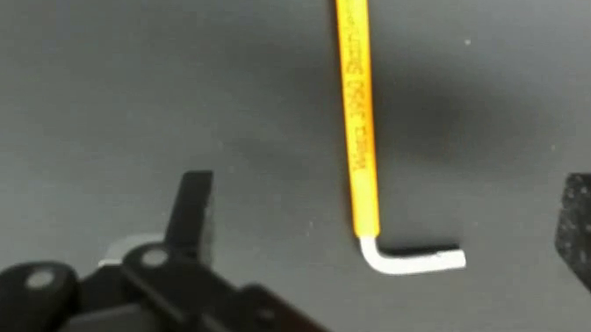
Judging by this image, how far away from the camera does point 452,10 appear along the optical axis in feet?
0.577

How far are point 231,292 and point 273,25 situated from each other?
9.7 cm

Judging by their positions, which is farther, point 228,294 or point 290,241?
point 290,241

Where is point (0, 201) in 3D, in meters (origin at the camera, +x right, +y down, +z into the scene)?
(-0.097, 0.012, 0.210)

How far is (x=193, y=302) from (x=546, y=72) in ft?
0.432

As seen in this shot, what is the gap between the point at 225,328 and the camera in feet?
0.296

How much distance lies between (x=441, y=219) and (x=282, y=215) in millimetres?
52

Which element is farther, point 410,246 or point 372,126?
point 410,246

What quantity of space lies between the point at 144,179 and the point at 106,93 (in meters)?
0.032

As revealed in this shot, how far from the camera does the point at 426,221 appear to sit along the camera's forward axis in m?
0.215

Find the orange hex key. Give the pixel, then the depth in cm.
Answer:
[352,21], 17.3 cm

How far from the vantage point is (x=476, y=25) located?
0.585 feet

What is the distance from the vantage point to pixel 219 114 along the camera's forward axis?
19.3 centimetres

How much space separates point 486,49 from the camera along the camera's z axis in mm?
182

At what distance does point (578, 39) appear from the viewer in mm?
180

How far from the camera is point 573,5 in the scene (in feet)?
0.576

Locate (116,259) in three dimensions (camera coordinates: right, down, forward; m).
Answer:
(-0.062, 0.032, 0.223)

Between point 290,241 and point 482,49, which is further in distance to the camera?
point 290,241
